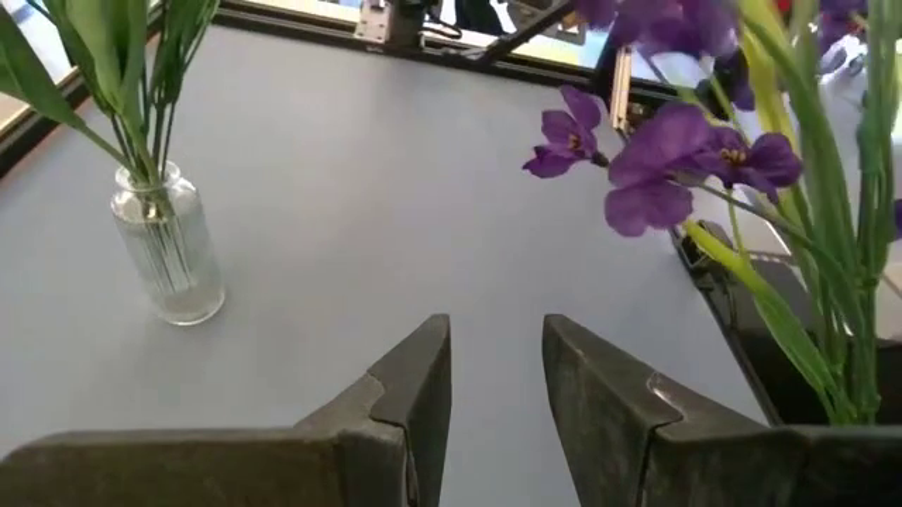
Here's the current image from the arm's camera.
Q: Which way should the vase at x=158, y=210 slide to get farther from the centre of the photo, left or right?
(A) right (B) left
A: (B) left
Q: If fog creeps into the image from the top edge, which of the broad green leaf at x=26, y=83 or the vase is swallowed first?
(A) the vase (B) the broad green leaf
A: (B) the broad green leaf
Q: In the camera image, with column numbers increasing leftward, does the vase have a larger or smaller column number than the gripper?
(A) larger (B) smaller
A: (A) larger
Q: Would a person facing the camera need to reach to their right to get the broad green leaf?
(A) yes (B) no
A: (A) yes
